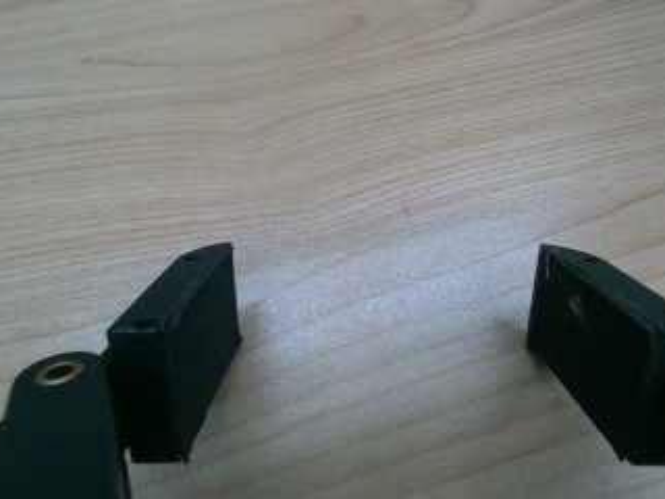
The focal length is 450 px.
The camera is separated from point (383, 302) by 4 inches.
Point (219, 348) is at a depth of 3 inches.
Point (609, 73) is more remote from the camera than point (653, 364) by 3 inches.
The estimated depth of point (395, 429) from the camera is 4 inches.
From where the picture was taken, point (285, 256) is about 5 inches away.
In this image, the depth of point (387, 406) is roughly 4 inches.
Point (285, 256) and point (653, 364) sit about 3 inches from each other.
